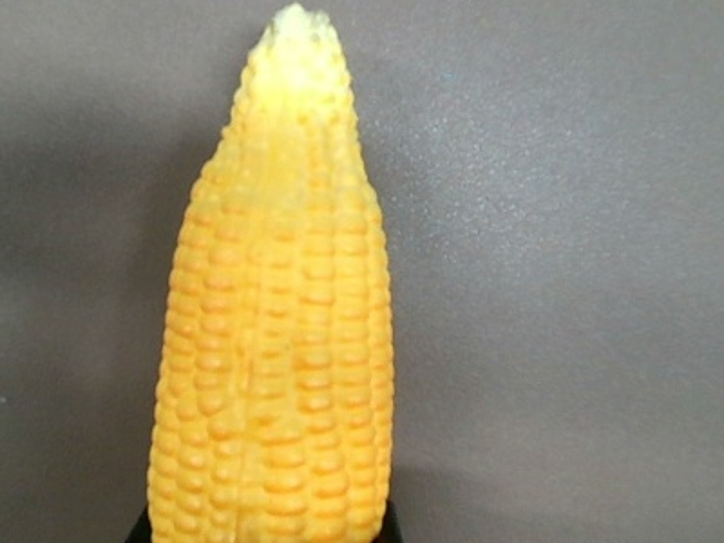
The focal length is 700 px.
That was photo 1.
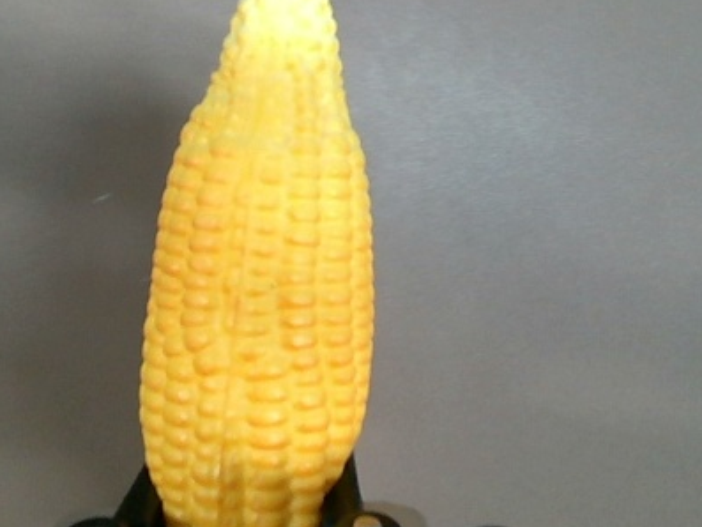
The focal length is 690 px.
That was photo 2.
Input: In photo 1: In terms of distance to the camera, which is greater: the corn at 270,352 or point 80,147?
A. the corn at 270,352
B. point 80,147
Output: B.
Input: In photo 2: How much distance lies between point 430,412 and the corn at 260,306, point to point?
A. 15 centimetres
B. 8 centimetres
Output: A.
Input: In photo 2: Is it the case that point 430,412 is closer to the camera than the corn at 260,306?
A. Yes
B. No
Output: B.
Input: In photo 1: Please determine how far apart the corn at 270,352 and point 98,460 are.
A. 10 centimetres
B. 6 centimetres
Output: B.
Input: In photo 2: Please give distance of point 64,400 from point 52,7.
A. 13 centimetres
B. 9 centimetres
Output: A.
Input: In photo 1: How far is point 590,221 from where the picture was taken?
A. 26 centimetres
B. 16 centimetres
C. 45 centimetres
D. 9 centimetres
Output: B.
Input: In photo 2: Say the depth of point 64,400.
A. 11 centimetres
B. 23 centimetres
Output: B.
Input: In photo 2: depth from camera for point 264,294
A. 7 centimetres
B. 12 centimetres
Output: B.
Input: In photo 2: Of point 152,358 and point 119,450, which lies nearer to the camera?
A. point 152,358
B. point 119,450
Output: A.
